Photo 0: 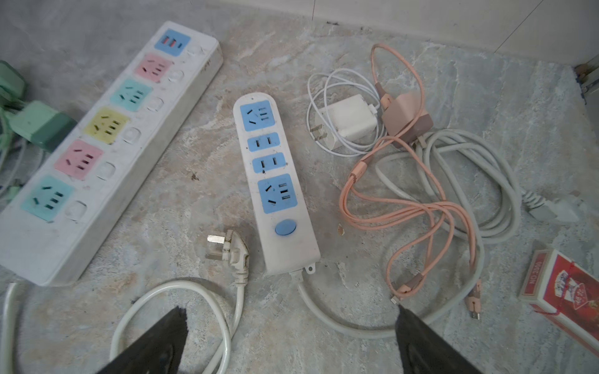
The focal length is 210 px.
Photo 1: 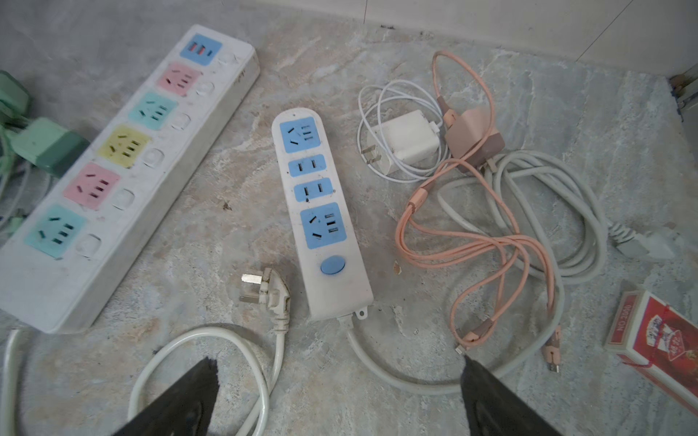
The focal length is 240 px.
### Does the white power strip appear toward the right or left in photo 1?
left

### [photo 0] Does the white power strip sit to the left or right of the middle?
left

